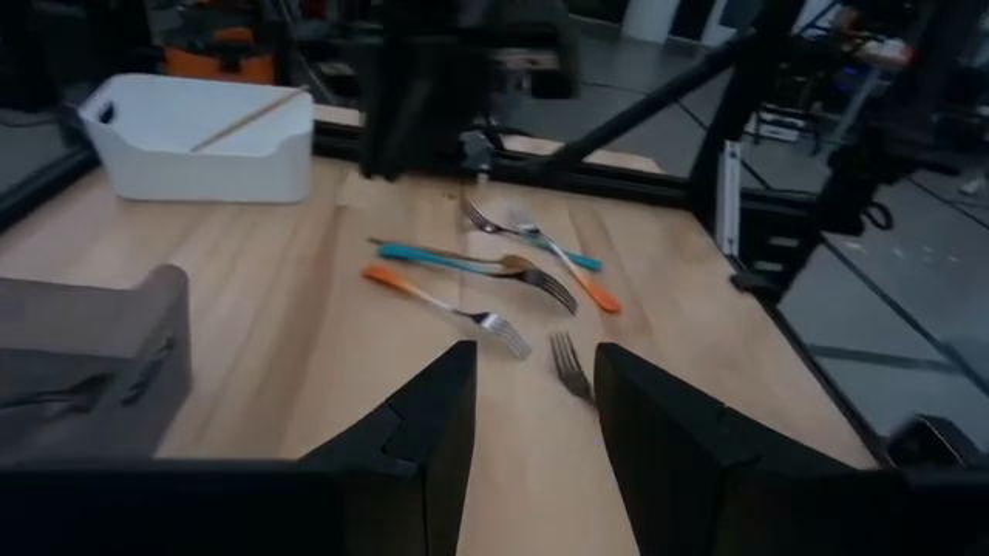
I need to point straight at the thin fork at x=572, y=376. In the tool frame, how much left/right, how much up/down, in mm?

49 millimetres right; 152 millimetres down

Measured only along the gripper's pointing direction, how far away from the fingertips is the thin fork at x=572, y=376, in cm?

25.6 centimetres

